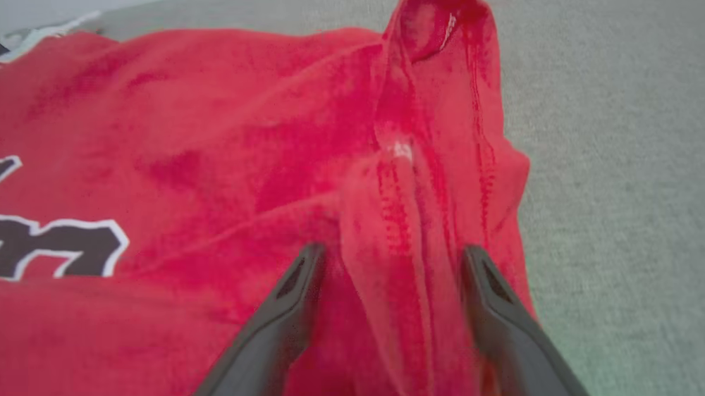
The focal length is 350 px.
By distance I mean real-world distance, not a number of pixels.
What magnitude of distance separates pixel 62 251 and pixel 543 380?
158 millimetres

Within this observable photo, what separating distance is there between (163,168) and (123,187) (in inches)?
0.70

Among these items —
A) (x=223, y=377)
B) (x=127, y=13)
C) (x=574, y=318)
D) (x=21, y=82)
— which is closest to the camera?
(x=223, y=377)

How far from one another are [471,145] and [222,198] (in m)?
0.09

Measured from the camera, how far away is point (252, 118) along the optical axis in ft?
0.47

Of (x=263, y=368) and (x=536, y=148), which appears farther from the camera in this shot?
(x=536, y=148)

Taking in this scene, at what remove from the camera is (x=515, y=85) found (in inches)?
6.23

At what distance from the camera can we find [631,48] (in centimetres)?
16.8

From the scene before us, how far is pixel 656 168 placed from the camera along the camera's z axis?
121mm

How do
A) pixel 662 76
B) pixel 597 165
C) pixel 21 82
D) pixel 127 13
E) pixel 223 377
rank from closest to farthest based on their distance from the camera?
pixel 223 377, pixel 597 165, pixel 662 76, pixel 21 82, pixel 127 13

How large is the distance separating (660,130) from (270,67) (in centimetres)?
17.5

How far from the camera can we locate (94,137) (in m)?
0.16

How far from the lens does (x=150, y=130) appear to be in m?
0.15

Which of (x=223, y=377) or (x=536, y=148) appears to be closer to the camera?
(x=223, y=377)

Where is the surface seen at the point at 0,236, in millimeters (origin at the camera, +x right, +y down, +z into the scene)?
(-136, 15, 142)

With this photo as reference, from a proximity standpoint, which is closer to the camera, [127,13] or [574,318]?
[574,318]

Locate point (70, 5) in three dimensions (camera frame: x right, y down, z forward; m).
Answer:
(-0.423, -0.289, 0.541)

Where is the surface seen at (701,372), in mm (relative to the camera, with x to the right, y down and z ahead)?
(97, 49, 85)

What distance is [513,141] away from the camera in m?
0.14

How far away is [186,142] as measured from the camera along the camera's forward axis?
0.14m

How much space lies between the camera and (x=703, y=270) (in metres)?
0.10

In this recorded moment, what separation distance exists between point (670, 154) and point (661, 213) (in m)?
0.03

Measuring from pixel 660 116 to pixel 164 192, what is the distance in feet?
0.68
